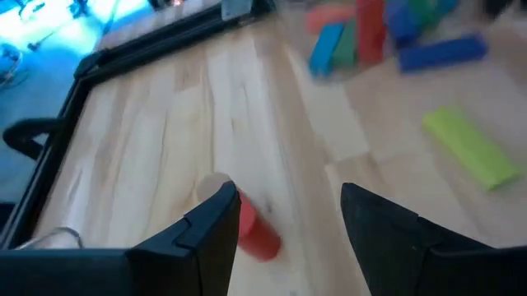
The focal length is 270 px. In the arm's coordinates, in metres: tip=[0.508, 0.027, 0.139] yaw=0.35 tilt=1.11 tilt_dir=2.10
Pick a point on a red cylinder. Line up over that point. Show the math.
Red cylinder: pixel (256, 233)
Going straight down, the gripper lands at: (338, 279)
Gap right in the image ~ -0.044 m
Gap up in the image ~ 0.022 m
Image right, in the arm's axes = (cos(yaw), sin(yaw)) = (cos(0.35), sin(0.35)) = (0.939, 0.343)
Image up, in the arm's axes = (-sin(yaw), cos(yaw)) = (-0.343, 0.939)
Move = gap right * image right + gap up * image up = -0.044 * (0.939, 0.343) + 0.022 * (-0.343, 0.939) = (-0.049, 0.006) m
Target = tip + move = (0.508, 0.027) + (-0.049, 0.006) = (0.459, 0.033) m
Length of the move = sqrt((-0.049)**2 + 0.006**2) = 0.049 m
Lined up already (within 0.02 m)? 0.049 >= 0.02, so no
